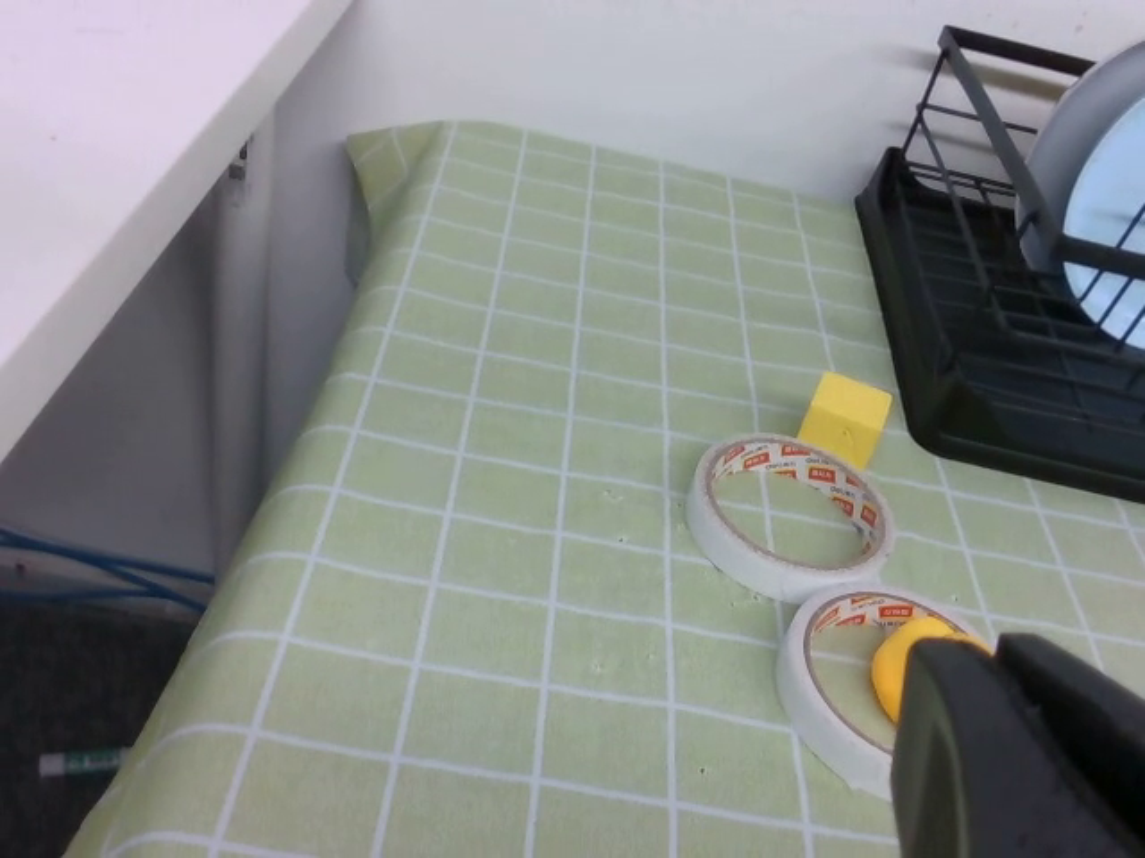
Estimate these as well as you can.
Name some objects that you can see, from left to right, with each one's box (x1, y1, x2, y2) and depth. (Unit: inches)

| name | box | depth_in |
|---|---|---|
| white tape roll | [685, 434, 895, 604] | 18.1 |
| white tape roll | [776, 585, 973, 801] | 15.6 |
| yellow block | [798, 372, 891, 470] | 20.2 |
| black dish rack | [855, 27, 1145, 500] | 22.9 |
| gray plate | [1022, 43, 1145, 272] | 25.0 |
| light blue plate | [1064, 91, 1145, 349] | 24.9 |

